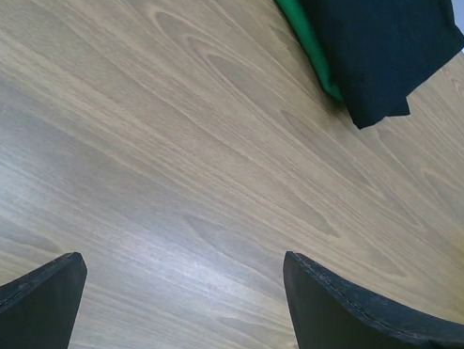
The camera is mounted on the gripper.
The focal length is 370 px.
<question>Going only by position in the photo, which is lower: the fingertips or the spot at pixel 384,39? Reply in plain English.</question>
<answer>In the photo, the fingertips appear lower than the spot at pixel 384,39.</answer>
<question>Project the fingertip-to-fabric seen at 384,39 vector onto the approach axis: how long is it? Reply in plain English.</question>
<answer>Approx. 30.3 cm.</answer>
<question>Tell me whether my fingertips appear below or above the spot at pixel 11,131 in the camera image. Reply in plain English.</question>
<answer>The fingertips appear below the spot at pixel 11,131 in the camera image.</answer>
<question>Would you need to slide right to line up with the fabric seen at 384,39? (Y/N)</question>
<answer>Y</answer>
